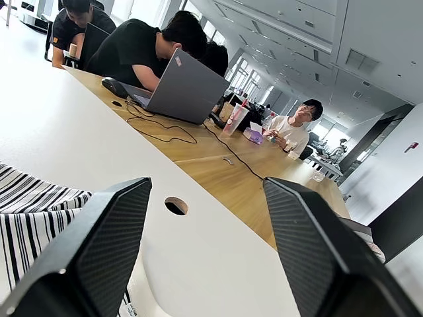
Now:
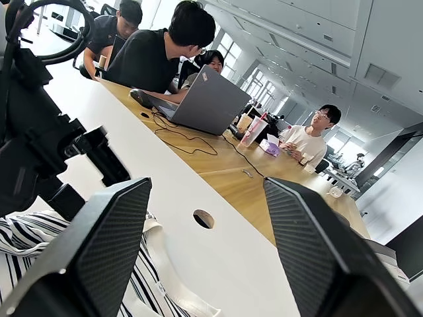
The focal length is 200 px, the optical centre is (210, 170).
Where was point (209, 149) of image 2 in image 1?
[187, 138]
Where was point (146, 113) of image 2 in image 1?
[118, 101]
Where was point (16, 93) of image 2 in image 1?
out of view
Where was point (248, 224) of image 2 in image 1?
[225, 210]
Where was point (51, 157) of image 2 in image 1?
moved
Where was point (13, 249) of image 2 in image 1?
out of view
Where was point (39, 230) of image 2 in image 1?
out of view
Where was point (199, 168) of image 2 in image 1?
[176, 156]
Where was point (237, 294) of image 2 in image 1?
[208, 278]
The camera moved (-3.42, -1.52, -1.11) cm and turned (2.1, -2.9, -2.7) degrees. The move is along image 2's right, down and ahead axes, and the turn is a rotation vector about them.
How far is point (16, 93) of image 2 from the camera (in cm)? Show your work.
Same point in image 1: out of view, so can't triangulate
Estimated depth: about 13.7 cm
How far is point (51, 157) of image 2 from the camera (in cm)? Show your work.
Same point in image 1: it moved, so can't triangulate
Estimated depth: about 15.1 cm
